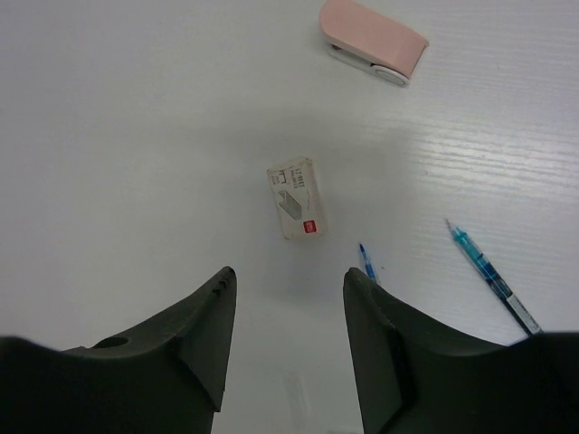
Prompt: Estimate how far the pink eraser @ 372,41 sits to the left or right of the gripper tips. Answer in metres. No need to be exact. Count right as positive.
Response: 0.05

Prompt: Going 0.07 metres along the direction the fingers point: short of the pink eraser @ 372,41 still?
Response: Yep

Prompt: What lateral correction lines the TCP up with the blue pen @ 493,277 (metres)? No need to be exact. Positive means right.
Response: 0.13

Prompt: Does the TCP fall short of the small white block @ 295,199 after 0.05 metres along its heading?
Response: Yep

Prompt: How far is the blue pen @ 493,277 in front of your fingers, counting only the direction they point (metres)? No need to be exact.
Response: 0.04

